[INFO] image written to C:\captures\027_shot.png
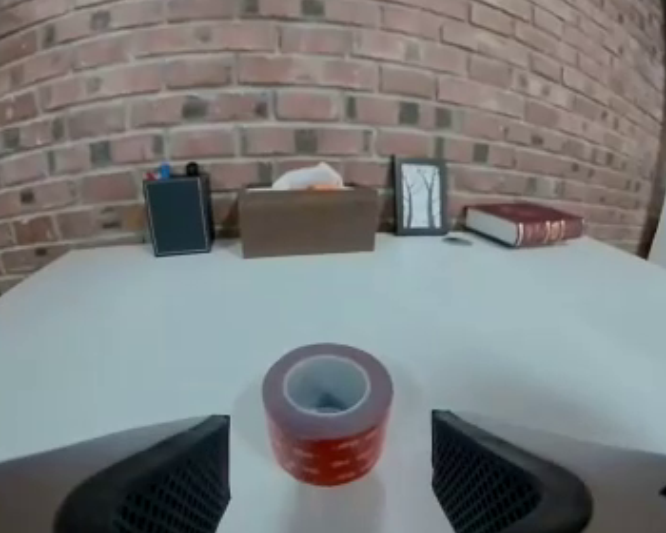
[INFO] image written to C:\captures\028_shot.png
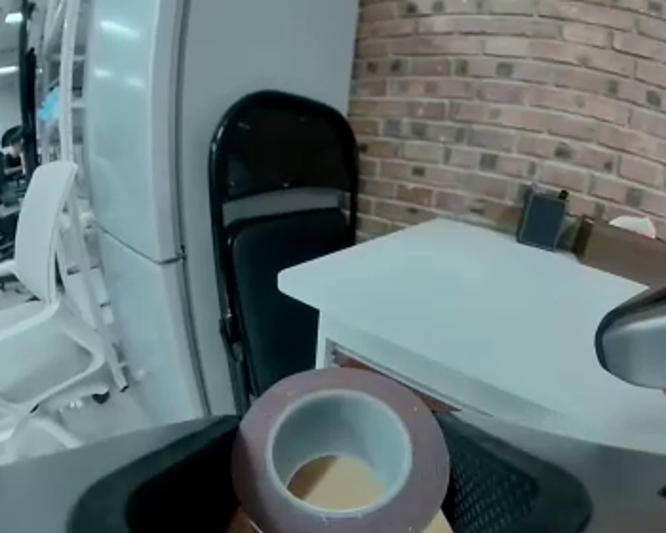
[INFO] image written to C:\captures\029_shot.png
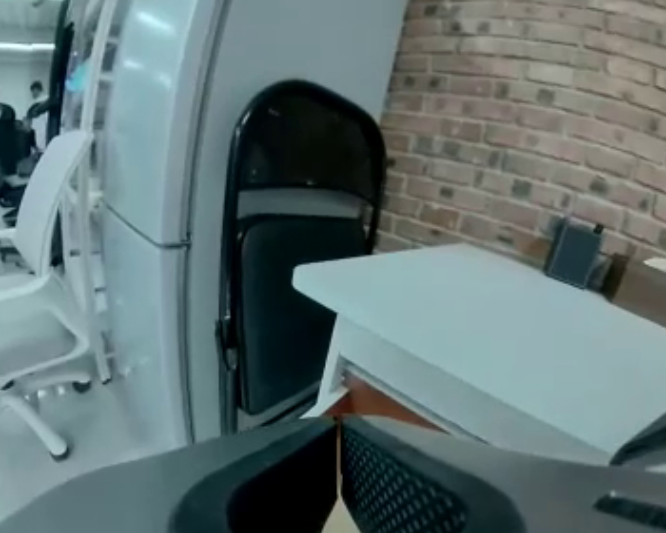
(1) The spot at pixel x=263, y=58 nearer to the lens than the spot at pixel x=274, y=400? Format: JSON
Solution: {"estimate": true}
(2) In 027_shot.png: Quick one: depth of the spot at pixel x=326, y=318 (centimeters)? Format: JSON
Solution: {"estimate_cm": 25.5}
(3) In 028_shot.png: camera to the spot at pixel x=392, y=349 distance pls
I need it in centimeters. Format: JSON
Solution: {"estimate_cm": 30.2}
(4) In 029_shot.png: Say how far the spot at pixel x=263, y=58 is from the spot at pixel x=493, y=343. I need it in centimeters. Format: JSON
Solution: {"estimate_cm": 50.3}
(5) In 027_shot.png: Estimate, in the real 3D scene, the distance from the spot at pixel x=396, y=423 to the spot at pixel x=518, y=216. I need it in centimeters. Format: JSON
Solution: {"estimate_cm": 48.0}
